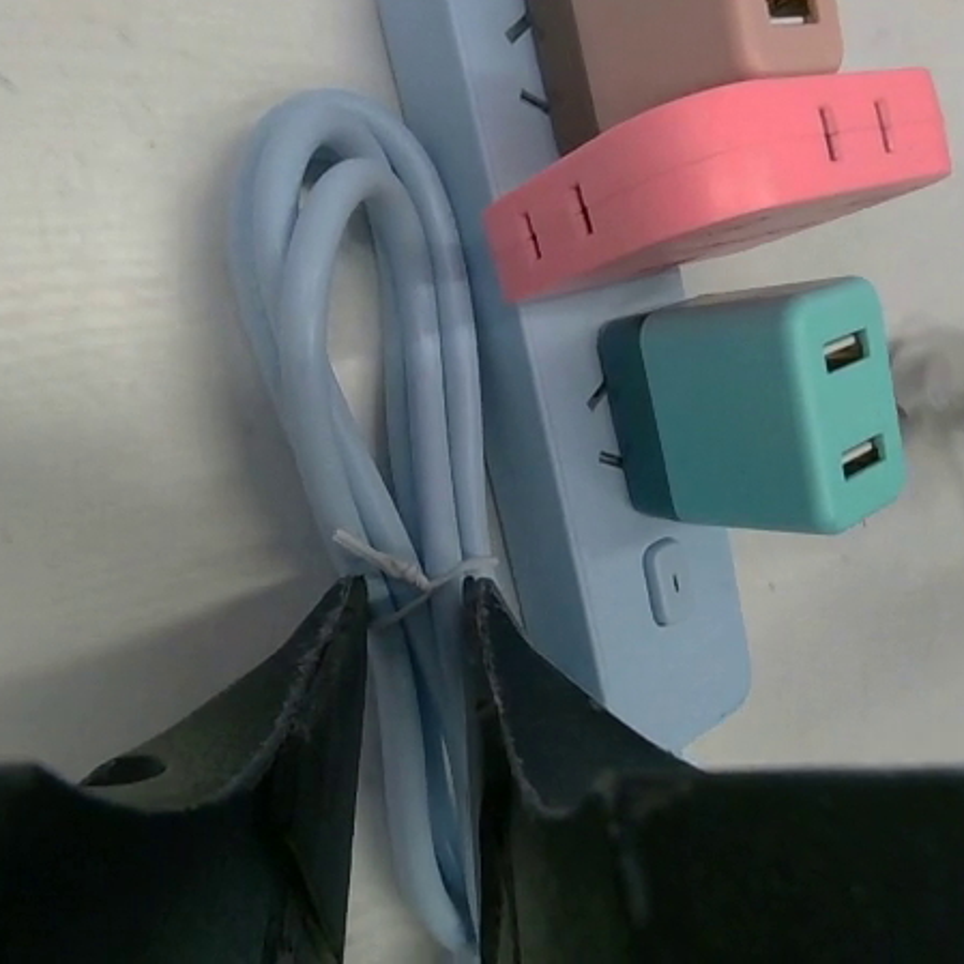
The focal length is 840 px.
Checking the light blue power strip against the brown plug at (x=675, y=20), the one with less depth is the brown plug.
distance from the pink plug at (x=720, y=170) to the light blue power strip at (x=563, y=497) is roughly 71 millimeters
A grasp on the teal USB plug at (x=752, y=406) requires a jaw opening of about 49 millimeters.
